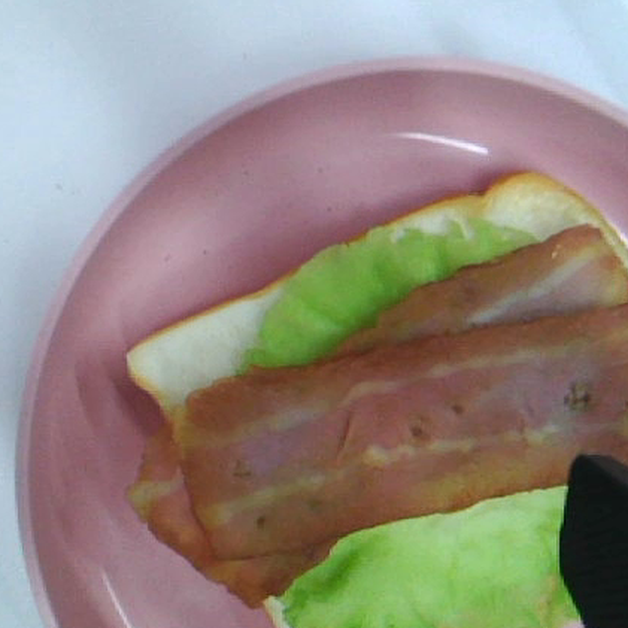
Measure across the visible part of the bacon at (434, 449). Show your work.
Physical size ≈ 4.3 cm
Edge pixels: (414, 341), (446, 511)
Size in pixels = sqrt((446 - 414)^2 + (511 - 341)^2) = 173 px
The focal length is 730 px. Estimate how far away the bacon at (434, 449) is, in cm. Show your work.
Depth = focal length * physical size / size in pixels = 730 * 4.3 / 173 = 18.1 cm
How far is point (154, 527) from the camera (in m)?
0.180
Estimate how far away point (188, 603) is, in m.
0.207
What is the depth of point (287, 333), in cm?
18.8
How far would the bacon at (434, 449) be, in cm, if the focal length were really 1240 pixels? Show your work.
Depth = focal length * physical size / size in pixels = 1240 * 4.3 / 173 = 30.8 cm
